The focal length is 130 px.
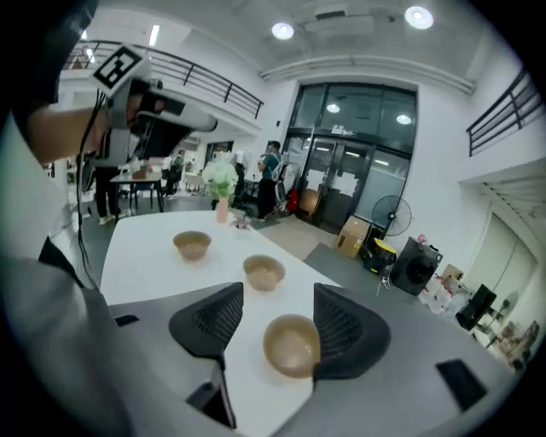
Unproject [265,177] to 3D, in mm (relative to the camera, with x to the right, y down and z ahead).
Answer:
(-243, -967, 2736)

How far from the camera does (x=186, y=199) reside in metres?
3.459

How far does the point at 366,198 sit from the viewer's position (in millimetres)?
3037

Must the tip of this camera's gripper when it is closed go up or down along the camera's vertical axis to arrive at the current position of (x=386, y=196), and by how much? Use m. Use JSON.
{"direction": "up", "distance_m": 0.650}

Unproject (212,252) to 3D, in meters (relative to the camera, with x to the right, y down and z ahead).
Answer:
(-0.235, 0.112, 0.433)

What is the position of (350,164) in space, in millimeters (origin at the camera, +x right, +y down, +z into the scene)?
(2029, -1582, 3141)

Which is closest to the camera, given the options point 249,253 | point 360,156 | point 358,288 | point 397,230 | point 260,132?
point 249,253

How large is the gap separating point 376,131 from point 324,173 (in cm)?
195.9

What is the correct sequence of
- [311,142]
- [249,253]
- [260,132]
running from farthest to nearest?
[260,132]
[311,142]
[249,253]

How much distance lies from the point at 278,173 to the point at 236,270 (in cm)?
262.3

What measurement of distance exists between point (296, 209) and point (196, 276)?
4.203 meters

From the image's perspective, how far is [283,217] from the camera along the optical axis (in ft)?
13.275

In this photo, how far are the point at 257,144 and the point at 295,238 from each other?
13.184 feet

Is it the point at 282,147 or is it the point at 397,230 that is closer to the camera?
the point at 397,230

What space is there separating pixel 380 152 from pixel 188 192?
6.143 meters

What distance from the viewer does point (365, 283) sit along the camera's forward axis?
71.68 inches

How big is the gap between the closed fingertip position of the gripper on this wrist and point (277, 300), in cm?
27.5

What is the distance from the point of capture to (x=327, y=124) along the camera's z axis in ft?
11.028

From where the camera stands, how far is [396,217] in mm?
2338

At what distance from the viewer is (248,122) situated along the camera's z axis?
389.0 cm

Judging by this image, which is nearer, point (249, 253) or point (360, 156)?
point (249, 253)

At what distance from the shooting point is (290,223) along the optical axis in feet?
12.060

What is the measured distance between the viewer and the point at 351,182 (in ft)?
10.511

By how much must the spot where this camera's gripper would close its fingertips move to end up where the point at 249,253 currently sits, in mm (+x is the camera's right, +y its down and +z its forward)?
(-99, 74, 383)

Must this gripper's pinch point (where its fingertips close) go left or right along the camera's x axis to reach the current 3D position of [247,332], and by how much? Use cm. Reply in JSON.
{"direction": "left", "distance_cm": 5.6}

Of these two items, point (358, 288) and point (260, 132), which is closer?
point (358, 288)

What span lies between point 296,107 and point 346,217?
427.3cm
